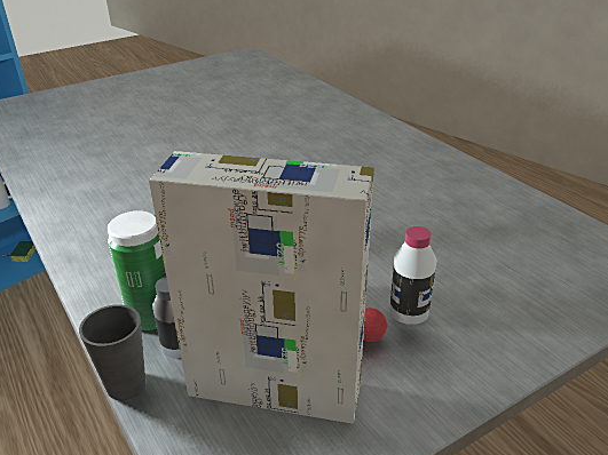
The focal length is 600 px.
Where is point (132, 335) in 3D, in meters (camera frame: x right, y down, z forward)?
(-0.184, 0.116, 0.630)

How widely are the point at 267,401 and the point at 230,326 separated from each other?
0.113m

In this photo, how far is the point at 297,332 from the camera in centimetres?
59.0

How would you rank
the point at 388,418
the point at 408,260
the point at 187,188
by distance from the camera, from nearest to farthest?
the point at 187,188 → the point at 388,418 → the point at 408,260

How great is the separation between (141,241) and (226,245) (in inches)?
7.55

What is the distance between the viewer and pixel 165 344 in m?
0.724

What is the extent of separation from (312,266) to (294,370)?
14.1 cm

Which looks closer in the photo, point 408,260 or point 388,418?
point 388,418

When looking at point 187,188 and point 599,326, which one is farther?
point 599,326

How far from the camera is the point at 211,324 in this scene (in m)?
0.609

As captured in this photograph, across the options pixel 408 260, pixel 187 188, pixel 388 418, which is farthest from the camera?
pixel 408 260

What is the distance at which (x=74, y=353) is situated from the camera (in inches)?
75.21

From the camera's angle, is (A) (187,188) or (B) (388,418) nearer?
(A) (187,188)

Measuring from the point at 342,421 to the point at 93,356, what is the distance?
280 millimetres

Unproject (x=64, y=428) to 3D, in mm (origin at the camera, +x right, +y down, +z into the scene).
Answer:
(-682, 572, 1666)

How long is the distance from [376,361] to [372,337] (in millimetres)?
29

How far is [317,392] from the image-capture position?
63.3 centimetres

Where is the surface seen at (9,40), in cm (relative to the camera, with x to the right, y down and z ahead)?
(-93.4, -59.4, 188.4)

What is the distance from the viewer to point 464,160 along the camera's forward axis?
3.819 feet

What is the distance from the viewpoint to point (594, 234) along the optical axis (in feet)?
3.111

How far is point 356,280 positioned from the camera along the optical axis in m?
0.539

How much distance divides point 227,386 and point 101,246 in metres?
0.394

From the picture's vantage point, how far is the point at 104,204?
104.6 centimetres
